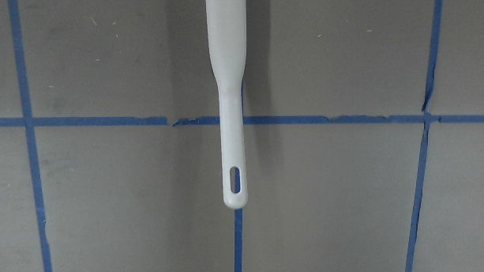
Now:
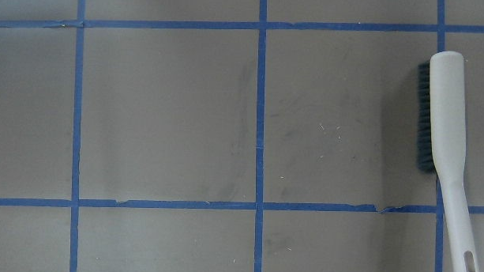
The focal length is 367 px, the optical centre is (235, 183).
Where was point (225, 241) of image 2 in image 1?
out of view
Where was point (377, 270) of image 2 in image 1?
[172, 189]
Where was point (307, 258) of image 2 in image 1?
[93, 179]
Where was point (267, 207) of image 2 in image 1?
[38, 123]
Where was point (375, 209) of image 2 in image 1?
[166, 122]
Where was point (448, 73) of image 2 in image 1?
out of view
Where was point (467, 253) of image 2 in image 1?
[232, 169]
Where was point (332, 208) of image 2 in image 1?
[116, 122]
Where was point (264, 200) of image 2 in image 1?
[34, 115]
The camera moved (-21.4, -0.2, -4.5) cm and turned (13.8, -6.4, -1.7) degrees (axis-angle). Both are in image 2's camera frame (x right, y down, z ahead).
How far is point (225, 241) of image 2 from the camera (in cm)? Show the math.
In image 1: out of view, so can't triangulate
Estimated depth ≈ 48.3 cm
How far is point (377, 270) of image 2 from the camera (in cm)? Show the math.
In image 1: (172, 189)
Lens distortion: small
Corrected for the turn = (172, 189) rotated by (-13.8, 6.4, 1.7) degrees = (211, 278)
Parallax in x = 211 - 377 = -166 px
Pixels from centre = 211 - 235 = -24 px
Depth = (focal length * move right - pixels from centre * move ahead) / parallax = (367 * (-21.4) - (-24) * (-4.5)) / (-166) = (-7853.8 - 108) / (-166) = -7961.8 / (-166) = 48.0 cm
